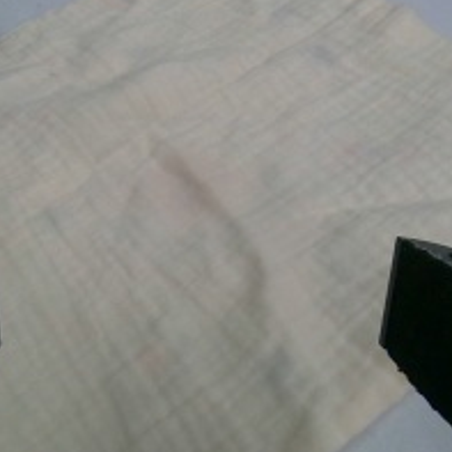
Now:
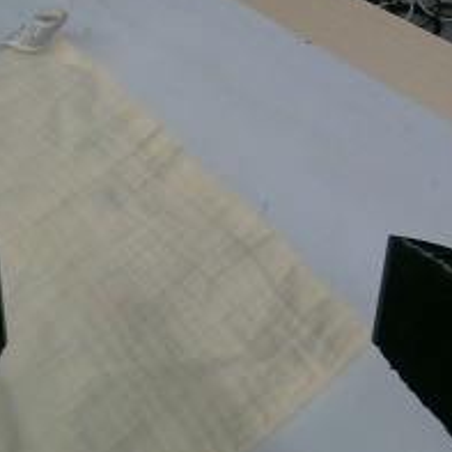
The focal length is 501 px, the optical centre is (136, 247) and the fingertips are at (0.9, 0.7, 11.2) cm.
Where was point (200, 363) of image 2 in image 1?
out of view
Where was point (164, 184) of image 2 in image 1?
[383, 40]
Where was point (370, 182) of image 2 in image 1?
out of view
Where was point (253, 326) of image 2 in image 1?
out of view
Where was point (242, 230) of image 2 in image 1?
out of view
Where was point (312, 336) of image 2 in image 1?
out of view
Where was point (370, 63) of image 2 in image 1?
out of view
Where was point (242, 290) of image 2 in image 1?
out of view
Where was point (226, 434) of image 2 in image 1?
out of view
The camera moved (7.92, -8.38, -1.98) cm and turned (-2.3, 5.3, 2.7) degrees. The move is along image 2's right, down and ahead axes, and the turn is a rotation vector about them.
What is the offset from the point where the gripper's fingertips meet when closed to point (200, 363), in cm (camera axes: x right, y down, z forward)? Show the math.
In image 1: out of view, so can't triangulate
Depth ≈ 22.2 cm
Right of the camera = (x - centre x) · depth / focal length = (200 - 136) · 22.2 / 501 = 2.8 cm
Down from the camera = (y - centre y) · depth / focal length = (363 - 247) · 22.2 / 501 = 5.1 cm
Offset = (right, down, depth) - fingertips = (2.8, 5.1, 22.2) - (0.9, 0.7, 11.2) = (1.9, 4.4, 11.0) cm
Between the fingers? no
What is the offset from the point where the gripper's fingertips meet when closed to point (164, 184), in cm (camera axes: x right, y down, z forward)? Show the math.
In image 1: (383, 40)
Lens distortion: small
Corrected for the turn = (383, 40) rotated by (2.3, -5.3, -2.7) degrees = (321, 15)
Parallax in y = 15 - 184 = -169 px
Pixels from centre = 15 - 247 = -232 px
Depth = (focal length · move down - pixels from centre · move ahead) / parallax = (501 · (-8.38) - (-232) · (-1.98)) / (-169) = (-4198.38 - 459.36) / (-169) = -4657.74 / (-169) = 27.6 cm
Right of the camera = (x - centre x) · depth / focal length = (164 - 136) · 27.6 / 501 = 1.5 cm
Down from the camera = (y - centre y) · depth / focal length = (184 - 247) · 27.6 / 501 = -3.5 cm
Offset = (right, down, depth) - fingertips = (1.5, -3.5, 27.6) - (0.9, 0.7, 11.2) = (0.6, -4.2, 16.4) cm
Between the fingers? no
